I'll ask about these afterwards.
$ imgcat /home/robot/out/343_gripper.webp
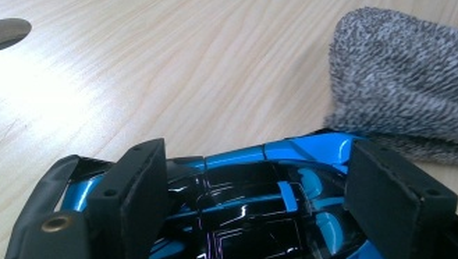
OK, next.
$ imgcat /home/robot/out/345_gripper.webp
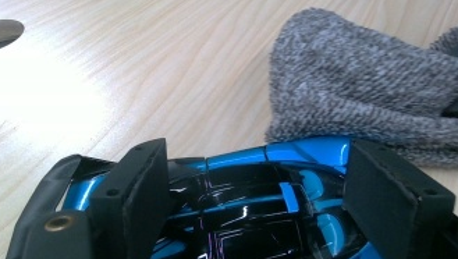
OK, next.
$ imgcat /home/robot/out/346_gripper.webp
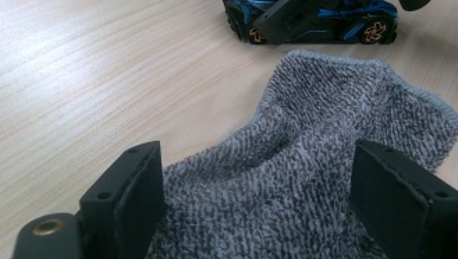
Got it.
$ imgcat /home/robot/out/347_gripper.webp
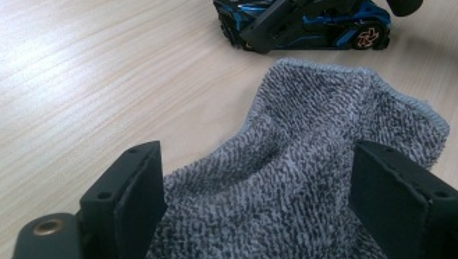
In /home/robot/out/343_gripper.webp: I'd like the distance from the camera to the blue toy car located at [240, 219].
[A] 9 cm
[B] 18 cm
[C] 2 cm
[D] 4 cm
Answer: [A] 9 cm
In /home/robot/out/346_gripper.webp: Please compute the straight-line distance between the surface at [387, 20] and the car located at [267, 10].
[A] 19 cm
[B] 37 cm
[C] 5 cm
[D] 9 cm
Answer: [D] 9 cm
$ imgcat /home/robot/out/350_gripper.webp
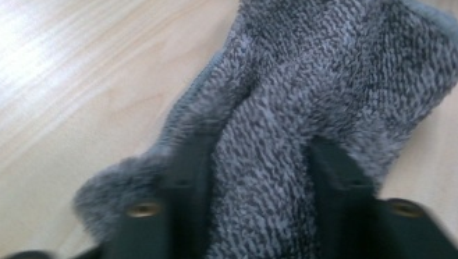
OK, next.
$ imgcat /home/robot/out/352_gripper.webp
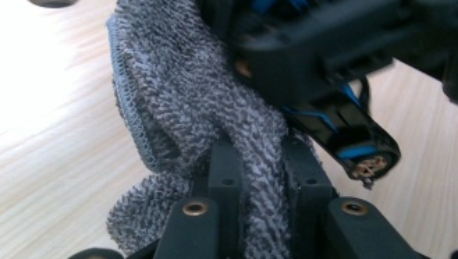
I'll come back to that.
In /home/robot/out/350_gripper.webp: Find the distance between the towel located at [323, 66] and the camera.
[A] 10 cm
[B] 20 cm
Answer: [A] 10 cm
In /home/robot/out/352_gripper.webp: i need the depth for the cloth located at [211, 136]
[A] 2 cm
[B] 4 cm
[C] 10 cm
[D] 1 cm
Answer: [C] 10 cm
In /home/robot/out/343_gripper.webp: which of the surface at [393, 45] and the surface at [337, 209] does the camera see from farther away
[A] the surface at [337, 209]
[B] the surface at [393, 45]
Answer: [B] the surface at [393, 45]
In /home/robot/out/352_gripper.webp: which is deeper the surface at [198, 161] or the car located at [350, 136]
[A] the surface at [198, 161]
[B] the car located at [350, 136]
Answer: [B] the car located at [350, 136]
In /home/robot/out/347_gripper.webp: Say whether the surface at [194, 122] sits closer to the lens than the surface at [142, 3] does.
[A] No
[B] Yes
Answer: [B] Yes
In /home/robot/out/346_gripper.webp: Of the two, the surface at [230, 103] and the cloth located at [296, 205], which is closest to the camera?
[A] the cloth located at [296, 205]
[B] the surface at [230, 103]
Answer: [A] the cloth located at [296, 205]
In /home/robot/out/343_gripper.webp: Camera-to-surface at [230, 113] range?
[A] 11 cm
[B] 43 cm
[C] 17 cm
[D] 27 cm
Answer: [C] 17 cm
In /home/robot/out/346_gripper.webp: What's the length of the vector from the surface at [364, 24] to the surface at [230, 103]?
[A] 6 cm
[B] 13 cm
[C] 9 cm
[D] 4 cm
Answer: [B] 13 cm
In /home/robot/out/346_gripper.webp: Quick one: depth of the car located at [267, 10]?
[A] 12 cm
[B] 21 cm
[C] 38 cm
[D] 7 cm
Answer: [B] 21 cm
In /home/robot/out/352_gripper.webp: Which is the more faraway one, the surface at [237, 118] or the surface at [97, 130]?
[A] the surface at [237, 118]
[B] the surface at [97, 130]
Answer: [B] the surface at [97, 130]
